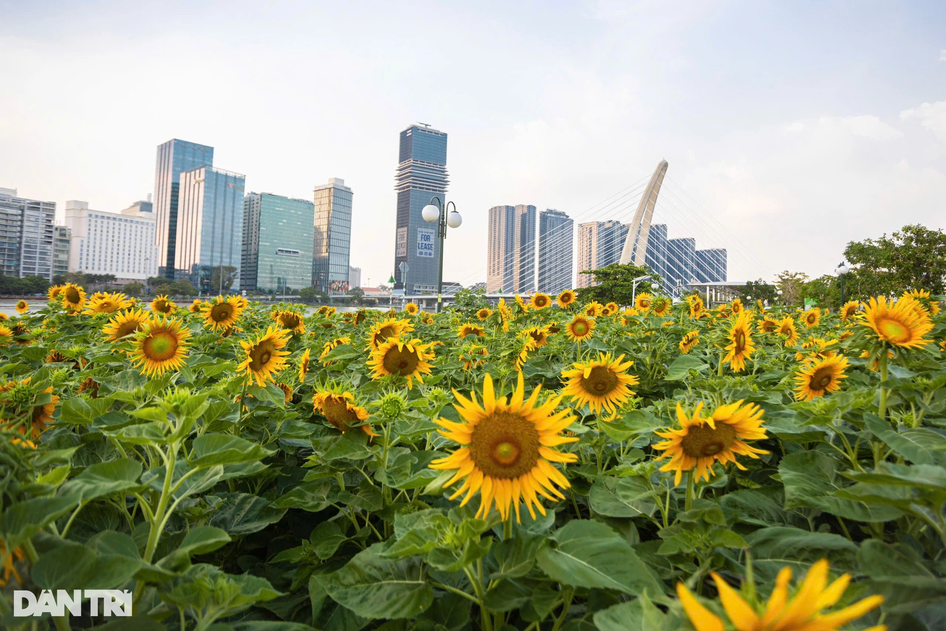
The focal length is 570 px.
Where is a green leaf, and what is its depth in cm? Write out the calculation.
Pixel: (595, 559)
Edges: (545, 543), (661, 584)
Span in pixels = sqrt((661 - 545)^2 + (584 - 543)^2) = 123 px
Real span ≈ 13.8 cm
Distance = focal length * real span / span in pixels = 570 * 13.8 / 123 = 64.0 cm
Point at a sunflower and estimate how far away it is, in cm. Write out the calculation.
Pixel: (507, 450)
Edges: (485, 516), (520, 373)
Span in pixels = sqrt((520 - 485)^2 + (516 - 373)^2) = 147 px
Real span ≈ 19.3 cm
Distance = focal length * real span / span in pixels = 570 * 19.3 / 147 = 74.8 cm
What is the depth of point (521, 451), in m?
0.74
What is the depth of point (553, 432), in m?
0.75
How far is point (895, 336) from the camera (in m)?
1.09
